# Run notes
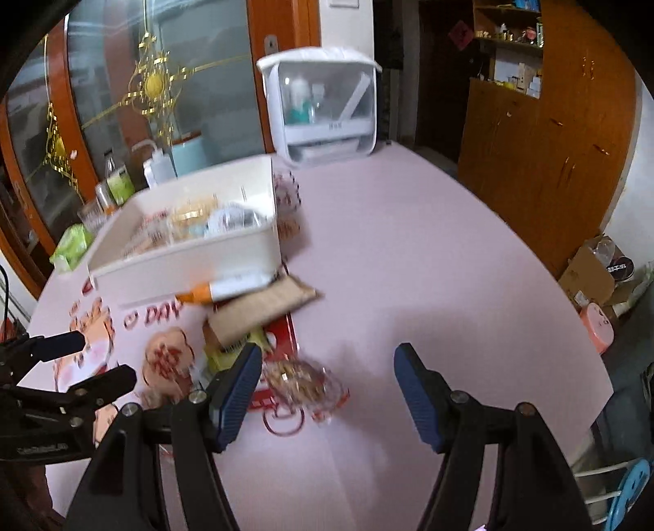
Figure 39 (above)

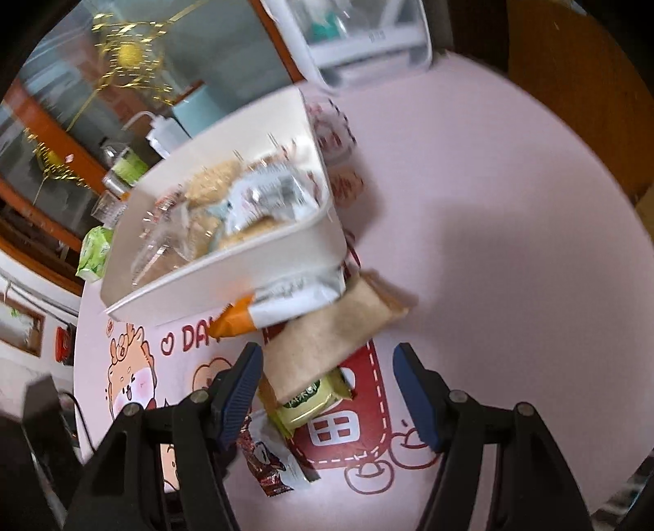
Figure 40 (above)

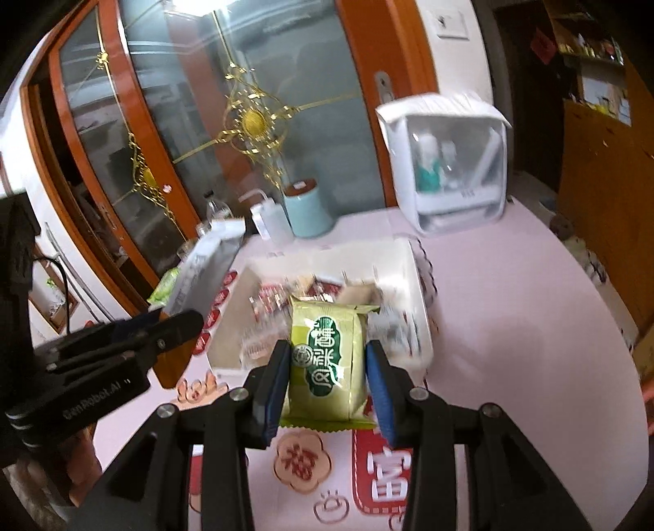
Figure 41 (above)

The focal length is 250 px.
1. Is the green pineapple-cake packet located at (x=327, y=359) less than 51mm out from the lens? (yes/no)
no
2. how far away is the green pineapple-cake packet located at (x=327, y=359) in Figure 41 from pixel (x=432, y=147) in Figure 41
~475mm
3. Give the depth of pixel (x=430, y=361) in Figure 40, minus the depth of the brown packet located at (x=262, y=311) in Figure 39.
-79mm
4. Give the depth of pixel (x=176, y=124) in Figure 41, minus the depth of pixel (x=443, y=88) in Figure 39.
-1186mm
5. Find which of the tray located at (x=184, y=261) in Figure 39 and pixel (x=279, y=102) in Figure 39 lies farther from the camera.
pixel (x=279, y=102) in Figure 39
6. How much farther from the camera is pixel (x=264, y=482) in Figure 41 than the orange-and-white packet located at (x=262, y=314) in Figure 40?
52mm
